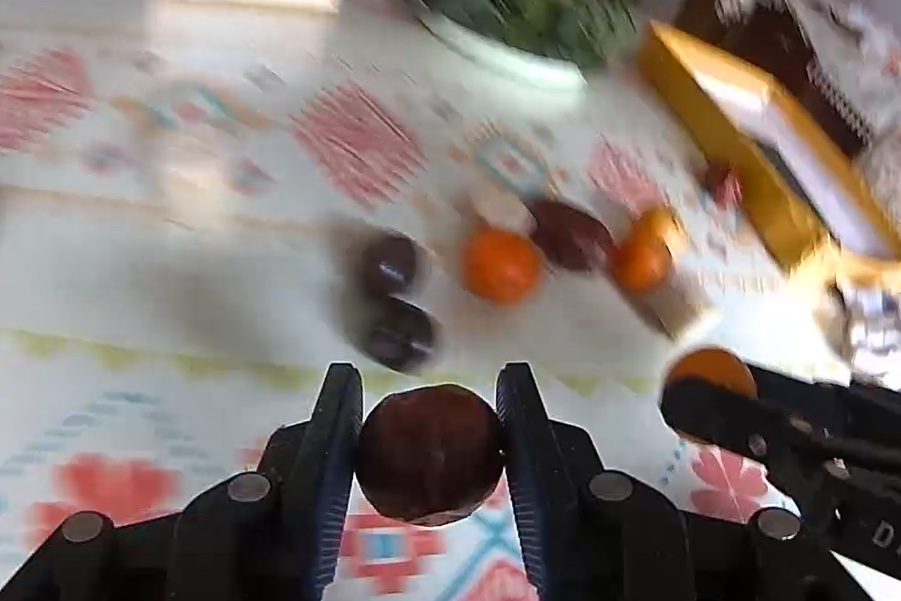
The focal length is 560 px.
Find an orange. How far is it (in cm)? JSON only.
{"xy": [500, 262], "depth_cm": 23.0}
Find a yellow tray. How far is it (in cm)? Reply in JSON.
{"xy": [677, 60], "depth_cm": 48.1}
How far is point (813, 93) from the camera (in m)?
1.335
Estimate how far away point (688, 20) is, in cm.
256.0
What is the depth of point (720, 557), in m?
0.063
